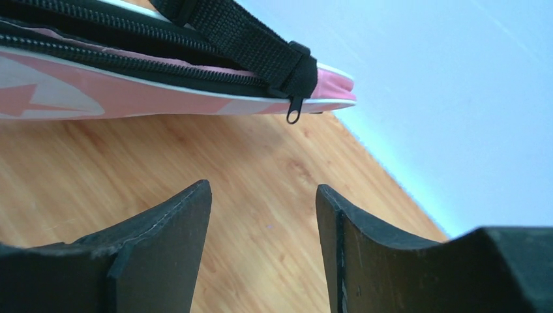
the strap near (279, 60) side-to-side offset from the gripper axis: 0.009 metres right
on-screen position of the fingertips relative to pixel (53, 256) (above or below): above
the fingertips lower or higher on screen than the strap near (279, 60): lower
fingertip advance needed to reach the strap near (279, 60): 0.041 metres
